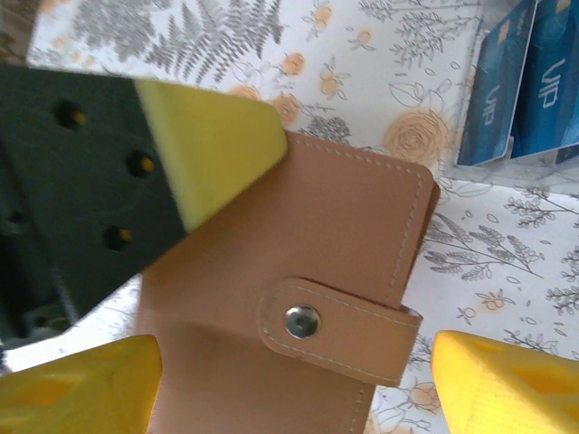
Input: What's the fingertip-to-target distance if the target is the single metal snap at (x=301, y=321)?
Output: 10 mm
